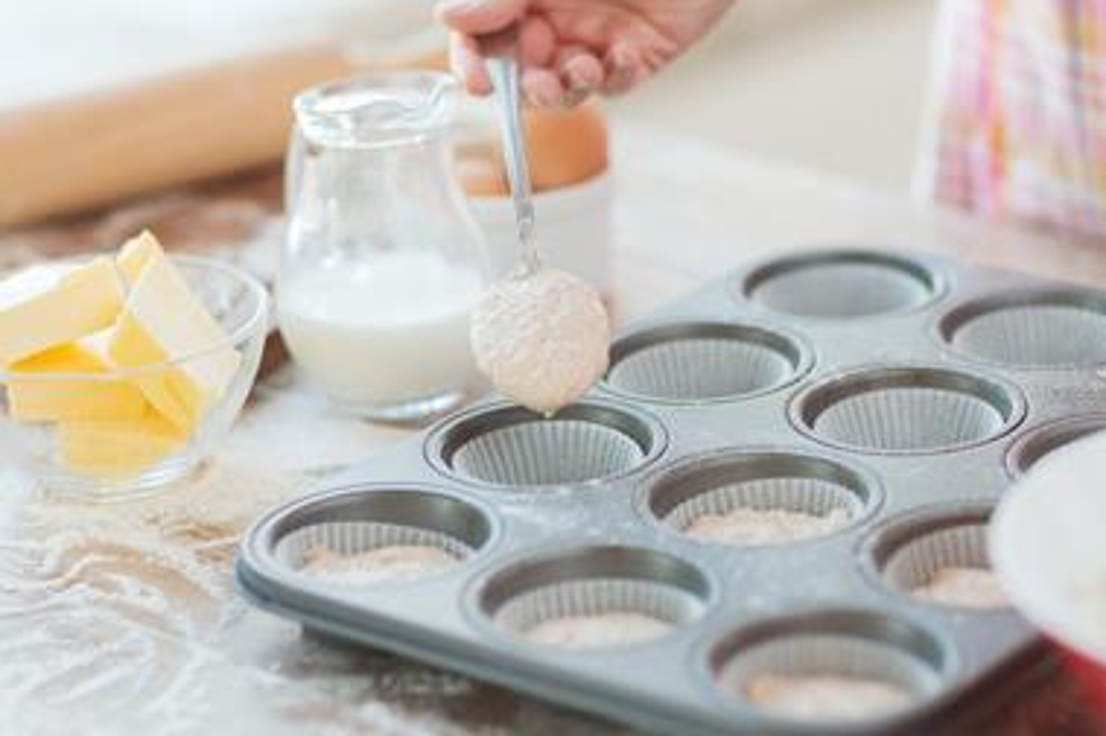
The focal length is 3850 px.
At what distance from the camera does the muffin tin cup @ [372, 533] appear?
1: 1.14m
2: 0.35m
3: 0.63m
1
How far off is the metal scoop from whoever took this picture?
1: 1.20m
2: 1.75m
1
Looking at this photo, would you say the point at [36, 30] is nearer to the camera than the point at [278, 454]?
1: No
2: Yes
1
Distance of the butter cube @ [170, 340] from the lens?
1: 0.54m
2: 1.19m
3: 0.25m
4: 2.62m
2
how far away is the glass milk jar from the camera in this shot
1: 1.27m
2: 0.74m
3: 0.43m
1
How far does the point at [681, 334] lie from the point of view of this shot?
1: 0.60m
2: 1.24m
2
